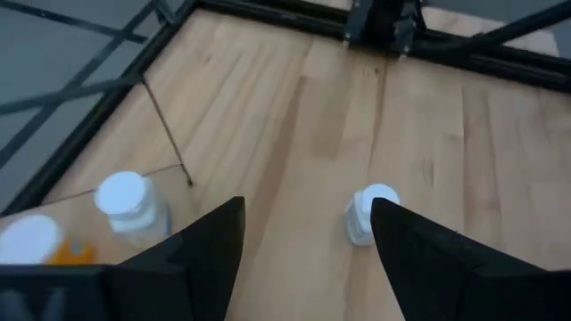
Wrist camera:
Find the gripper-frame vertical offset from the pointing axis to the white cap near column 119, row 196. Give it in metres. Down 0.049 metres.
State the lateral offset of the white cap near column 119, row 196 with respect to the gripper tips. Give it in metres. Left 0.145 metres.
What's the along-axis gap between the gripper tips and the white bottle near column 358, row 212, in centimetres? 17.5 centimetres.
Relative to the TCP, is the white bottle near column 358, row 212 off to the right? Yes.
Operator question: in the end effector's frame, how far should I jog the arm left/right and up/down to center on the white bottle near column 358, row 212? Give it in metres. Right 0.065 metres, then down 0.099 metres.
